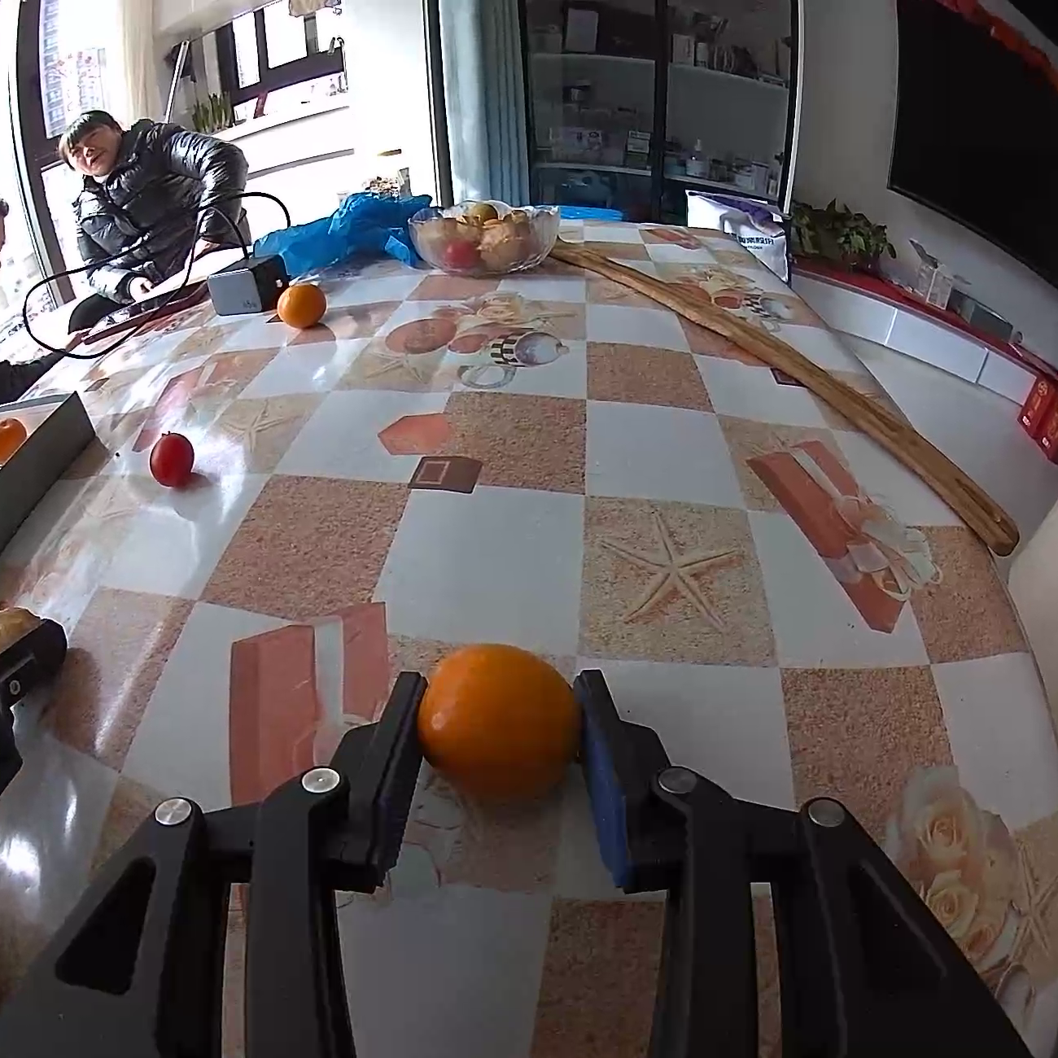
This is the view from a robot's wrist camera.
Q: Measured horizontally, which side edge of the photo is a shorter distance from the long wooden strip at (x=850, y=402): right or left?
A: Right
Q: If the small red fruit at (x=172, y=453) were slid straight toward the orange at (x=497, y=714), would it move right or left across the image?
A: Right
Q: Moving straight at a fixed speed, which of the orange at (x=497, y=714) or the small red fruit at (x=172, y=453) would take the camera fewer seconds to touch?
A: The orange
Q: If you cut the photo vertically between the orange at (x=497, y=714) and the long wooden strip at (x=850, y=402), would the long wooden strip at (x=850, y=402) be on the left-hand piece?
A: No
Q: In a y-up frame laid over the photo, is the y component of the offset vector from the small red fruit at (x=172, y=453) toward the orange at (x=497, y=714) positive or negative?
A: Negative
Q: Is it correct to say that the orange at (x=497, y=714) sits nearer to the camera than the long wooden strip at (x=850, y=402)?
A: Yes
